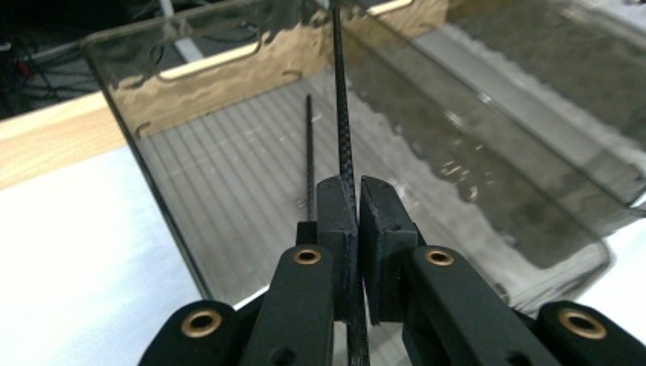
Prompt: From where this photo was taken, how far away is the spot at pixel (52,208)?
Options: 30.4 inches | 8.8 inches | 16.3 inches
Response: 8.8 inches

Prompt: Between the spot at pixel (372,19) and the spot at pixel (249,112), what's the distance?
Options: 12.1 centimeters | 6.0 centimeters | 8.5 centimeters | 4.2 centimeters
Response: 12.1 centimeters

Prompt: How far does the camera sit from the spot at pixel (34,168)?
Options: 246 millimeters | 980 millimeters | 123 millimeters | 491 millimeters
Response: 246 millimeters

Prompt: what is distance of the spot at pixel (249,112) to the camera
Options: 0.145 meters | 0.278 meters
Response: 0.278 meters

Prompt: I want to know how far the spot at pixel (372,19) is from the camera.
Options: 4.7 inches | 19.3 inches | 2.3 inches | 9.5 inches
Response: 9.5 inches

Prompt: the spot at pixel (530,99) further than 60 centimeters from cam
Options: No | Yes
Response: No

